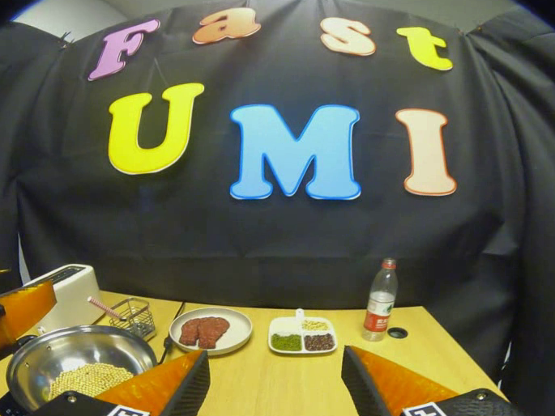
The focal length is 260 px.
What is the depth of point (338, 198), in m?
0.692
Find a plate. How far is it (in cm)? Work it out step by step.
Pixel: (283, 326)
Edges: (268, 332), (335, 332)
Apparent size = 335 − 268 = 67 px
Real size ≈ 16.7 cm
Depth = focal length × real size ÷ apparent size = 260 × 16.7 ÷ 67 = 64.8 cm
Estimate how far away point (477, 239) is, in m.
0.646
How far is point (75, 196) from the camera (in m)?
0.735
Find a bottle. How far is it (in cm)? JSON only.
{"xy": [385, 283], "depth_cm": 55.1}
